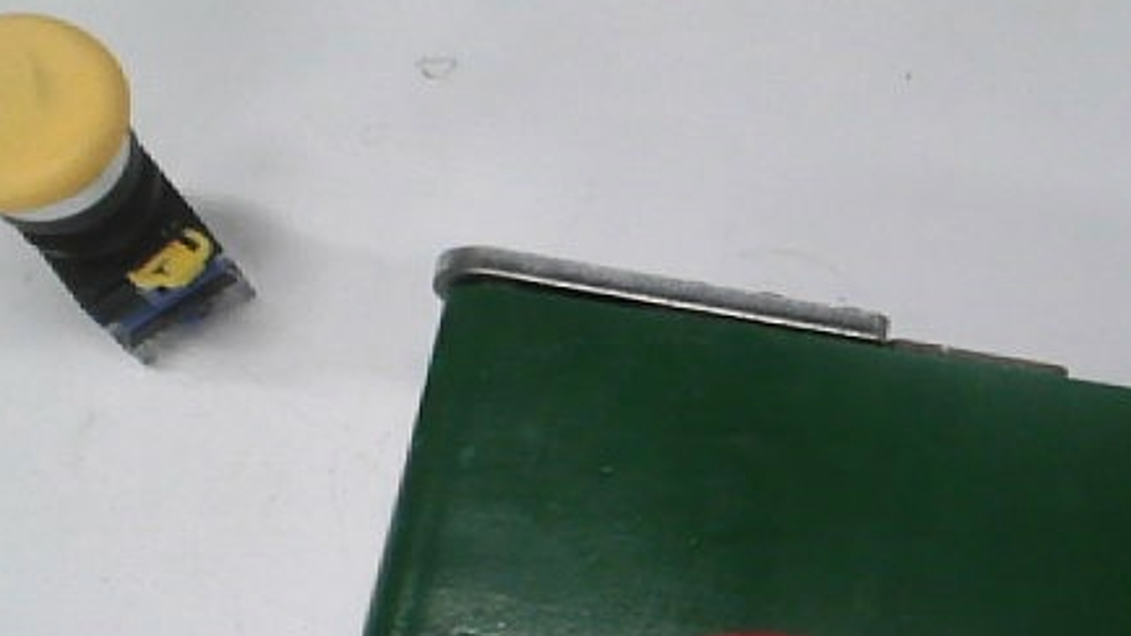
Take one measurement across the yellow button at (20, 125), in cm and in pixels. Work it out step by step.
Physical size ≈ 3.7 cm
Endpoints: (20, 14), (20, 212)
Apparent size = 212 - 14 = 198 px
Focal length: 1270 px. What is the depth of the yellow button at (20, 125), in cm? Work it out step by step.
Depth = focal length · physical size / apparent size = 1270 · 3.7 / 198 = 23.7 cm
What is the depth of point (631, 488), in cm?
21.7
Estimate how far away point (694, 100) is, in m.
0.317
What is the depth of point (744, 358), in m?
0.225
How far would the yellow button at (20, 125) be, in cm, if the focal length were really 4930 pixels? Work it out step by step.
Depth = focal length · physical size / apparent size = 4930 · 3.7 / 198 = 92.1 cm
